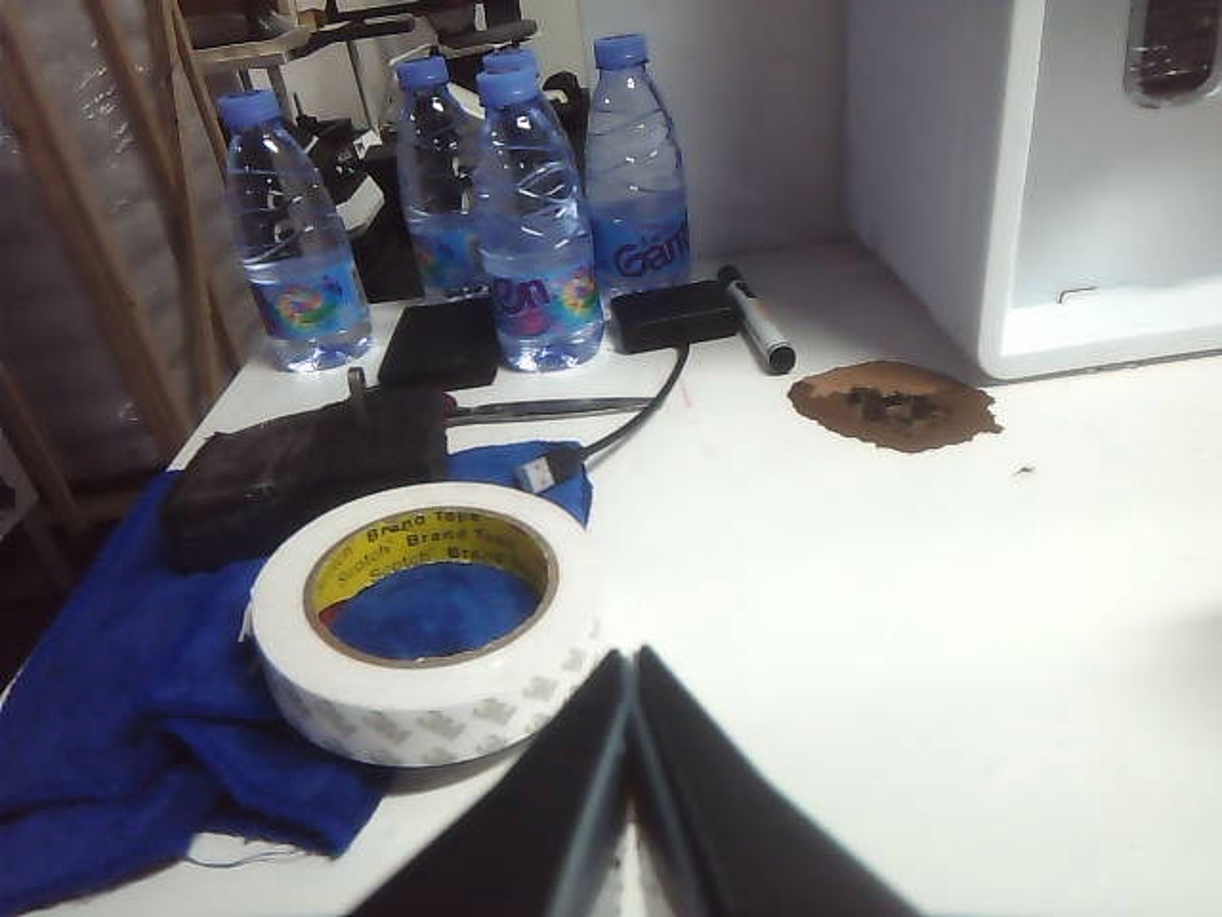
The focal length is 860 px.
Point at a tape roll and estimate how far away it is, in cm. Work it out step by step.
Location: (464, 705)
Edge pixels: (263, 655), (595, 594)
Apparent span = √((595 − 263)² + (655 − 594)²) = 338 px
Actual span ≈ 10.9 cm
Distance from the camera = focal length × actual span ÷ apparent span = 860 × 10.9 ÷ 338 = 27.7 cm
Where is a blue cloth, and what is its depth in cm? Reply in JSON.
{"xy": [146, 736], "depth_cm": 29.1}
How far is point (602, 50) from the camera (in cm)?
51.4
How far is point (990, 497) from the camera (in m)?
0.370
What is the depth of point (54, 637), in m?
0.350
